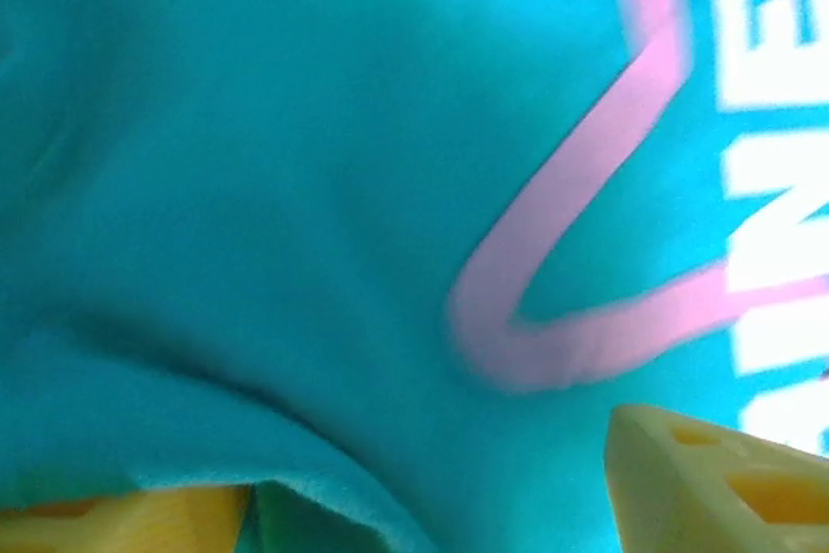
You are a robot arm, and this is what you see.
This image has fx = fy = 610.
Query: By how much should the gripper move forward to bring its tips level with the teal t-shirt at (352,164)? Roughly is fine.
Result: 2 cm.
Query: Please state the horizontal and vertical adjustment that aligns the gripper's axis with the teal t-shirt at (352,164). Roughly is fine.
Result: Left 1 cm and up 4 cm.
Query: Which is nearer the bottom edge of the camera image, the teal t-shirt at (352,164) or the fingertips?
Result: The fingertips.
